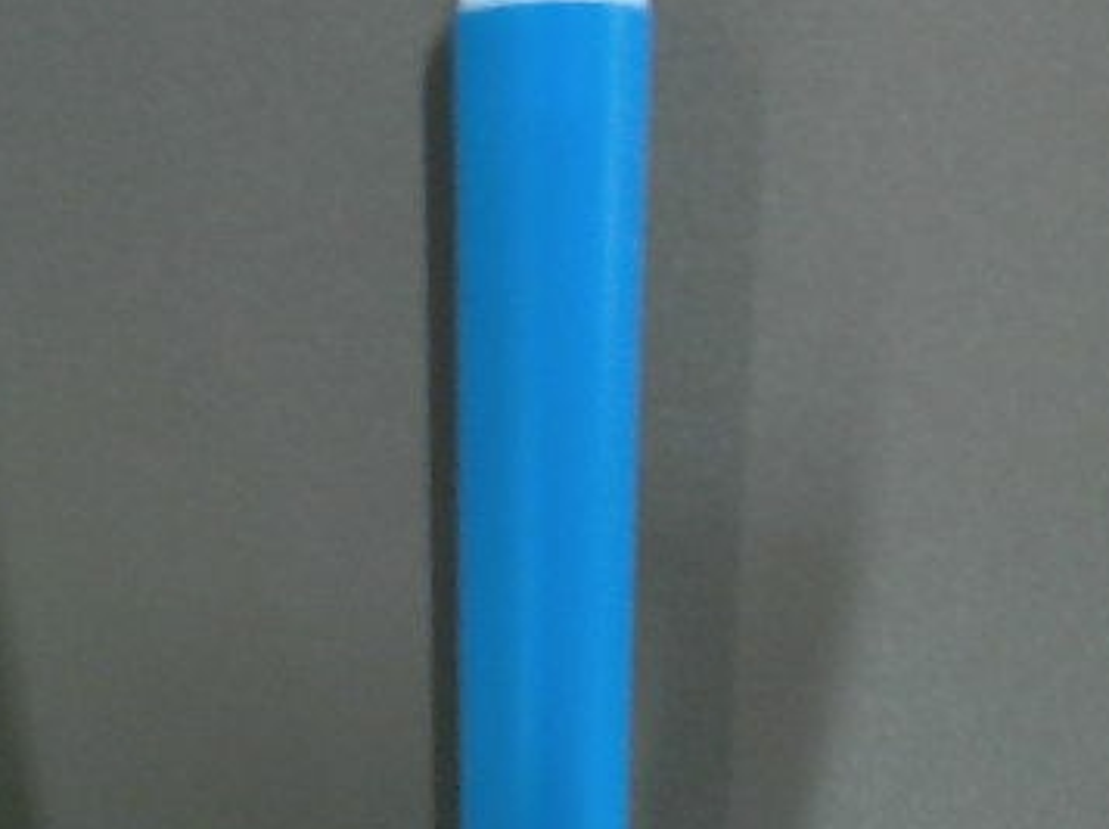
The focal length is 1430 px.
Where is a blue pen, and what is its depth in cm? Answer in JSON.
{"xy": [551, 17], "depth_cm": 11.1}
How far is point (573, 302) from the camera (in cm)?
11.6
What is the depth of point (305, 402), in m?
0.130
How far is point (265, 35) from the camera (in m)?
0.122
